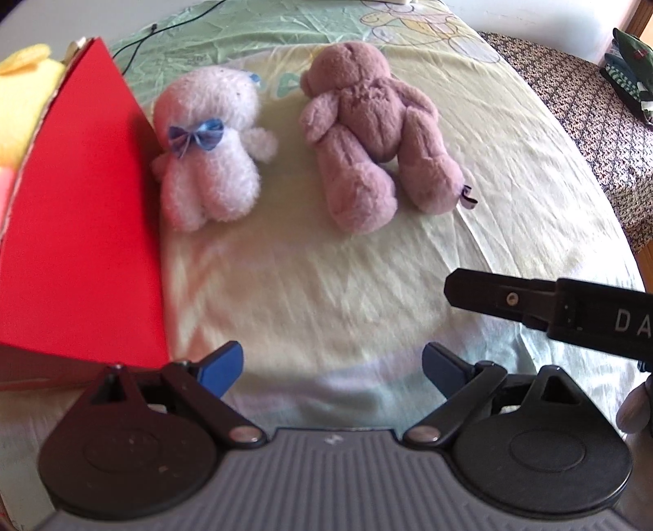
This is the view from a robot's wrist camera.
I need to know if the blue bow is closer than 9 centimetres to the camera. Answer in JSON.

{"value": false}

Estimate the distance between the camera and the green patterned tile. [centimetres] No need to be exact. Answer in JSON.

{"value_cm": null}

